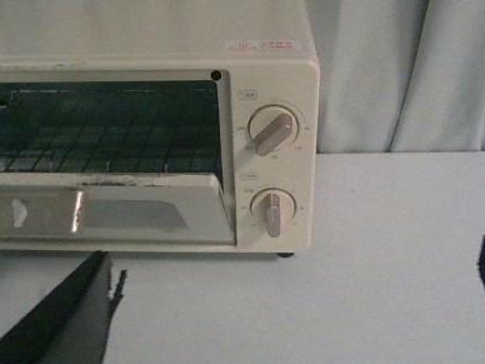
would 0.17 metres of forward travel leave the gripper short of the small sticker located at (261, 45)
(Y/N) Y.
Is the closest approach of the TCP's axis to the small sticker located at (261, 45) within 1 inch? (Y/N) N.
